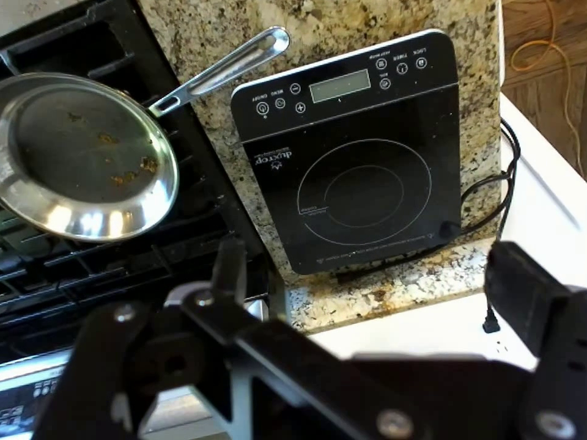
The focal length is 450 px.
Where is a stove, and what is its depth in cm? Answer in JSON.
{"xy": [348, 120], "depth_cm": 59.8}
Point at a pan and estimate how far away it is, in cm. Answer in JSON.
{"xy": [71, 156], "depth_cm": 63.8}
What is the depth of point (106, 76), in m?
0.583
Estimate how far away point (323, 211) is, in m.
0.695
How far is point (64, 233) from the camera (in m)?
0.664
